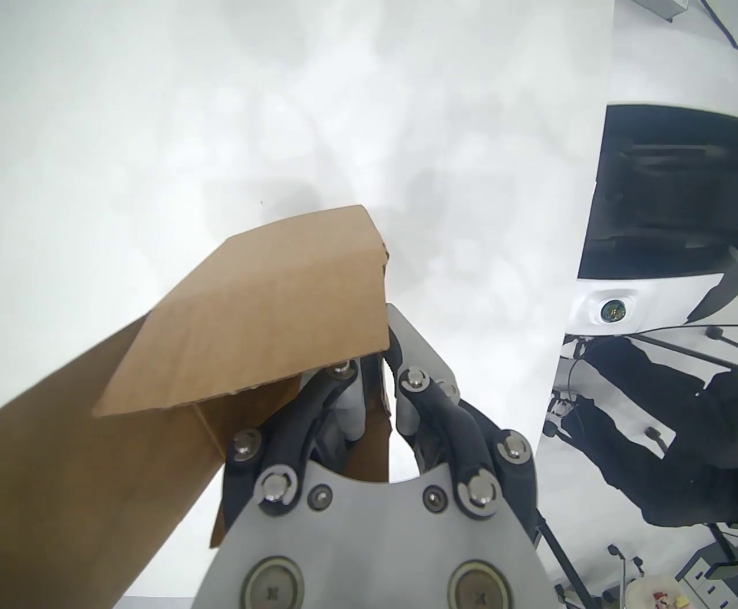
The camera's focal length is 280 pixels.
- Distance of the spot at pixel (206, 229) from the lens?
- Approx. 175 mm.
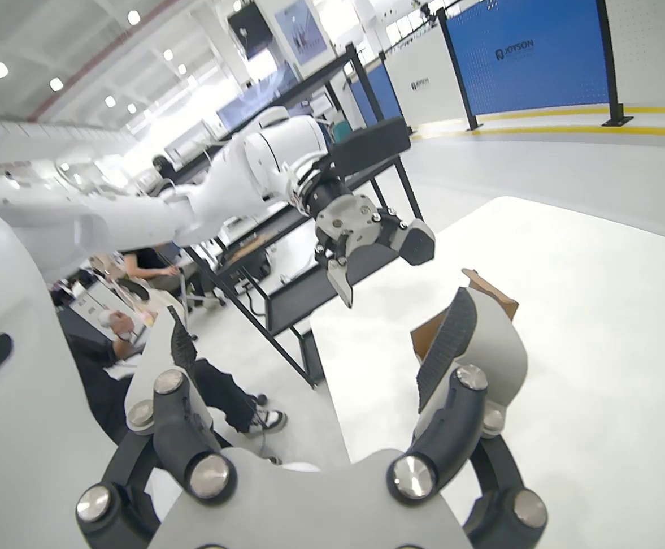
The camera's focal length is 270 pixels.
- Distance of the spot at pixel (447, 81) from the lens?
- Approx. 2798 mm.
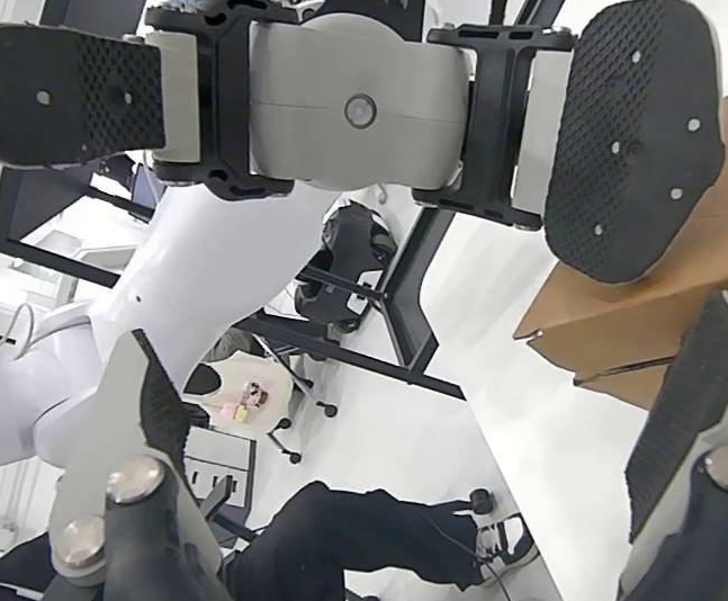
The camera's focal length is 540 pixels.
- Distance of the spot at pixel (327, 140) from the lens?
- Approx. 150 mm.
